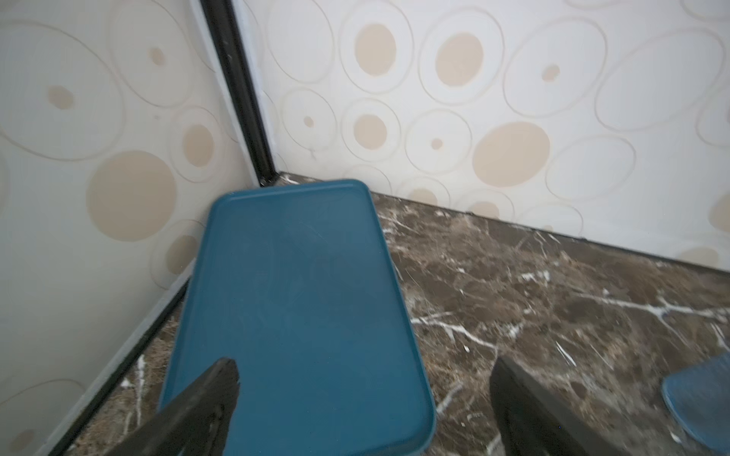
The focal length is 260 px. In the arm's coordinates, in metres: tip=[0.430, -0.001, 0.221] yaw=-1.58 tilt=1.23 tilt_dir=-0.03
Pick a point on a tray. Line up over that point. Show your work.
Tray: at (300, 295)
Spot straight below the gripper: (348, 448)
Offset right in the image ≈ -0.067 m
Offset up in the image ≈ 0.149 m
Image right, in the arm's axes = (cos(yaw), sin(yaw)) = (cos(-1.58), sin(-1.58)) = (-0.009, -1.000)
Image up, in the arm's axes = (-sin(yaw), cos(yaw)) = (1.000, -0.009)
Move = offset right × image right + offset up × image up = -0.067 × (-0.009, -1.000) + 0.149 × (1.000, -0.009) = (0.150, 0.066) m
Target = tip + move = (0.430, -0.001) + (0.150, 0.066) = (0.580, 0.065) m
Length of the move = √(0.150² + 0.066²) = 0.164 m
Lined up already (within 0.02 m)? 0.164 ≥ 0.02, so no
